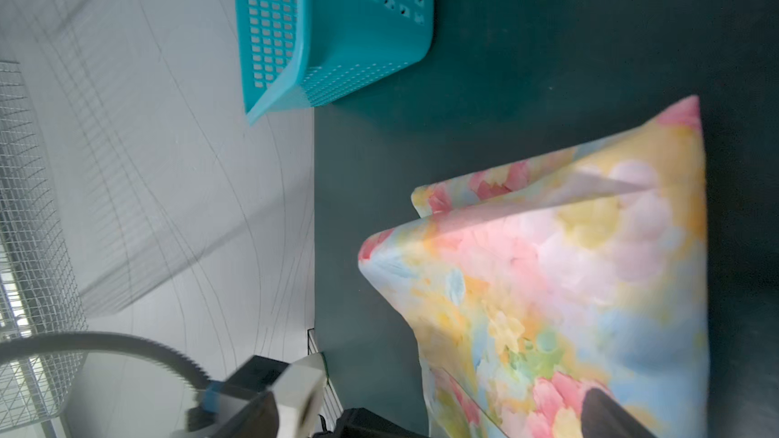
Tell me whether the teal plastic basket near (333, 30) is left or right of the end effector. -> left
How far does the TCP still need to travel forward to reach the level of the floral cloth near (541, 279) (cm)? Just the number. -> 4.7
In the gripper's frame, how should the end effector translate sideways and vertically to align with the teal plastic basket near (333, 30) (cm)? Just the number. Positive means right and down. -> (-5.1, -10.7)
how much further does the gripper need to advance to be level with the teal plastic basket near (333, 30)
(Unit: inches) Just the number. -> 5.6
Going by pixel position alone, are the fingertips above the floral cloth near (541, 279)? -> no
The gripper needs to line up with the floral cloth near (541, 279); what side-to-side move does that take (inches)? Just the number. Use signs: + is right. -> 2.0
